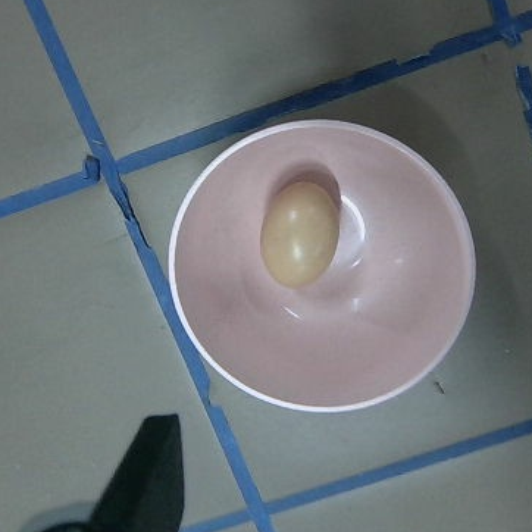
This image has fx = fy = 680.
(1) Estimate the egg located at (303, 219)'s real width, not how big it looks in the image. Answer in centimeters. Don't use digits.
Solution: four centimetres
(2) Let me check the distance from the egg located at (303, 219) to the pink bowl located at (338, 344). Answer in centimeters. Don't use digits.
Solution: seven centimetres
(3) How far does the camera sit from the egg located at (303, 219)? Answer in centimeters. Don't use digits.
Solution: thirty-seven centimetres
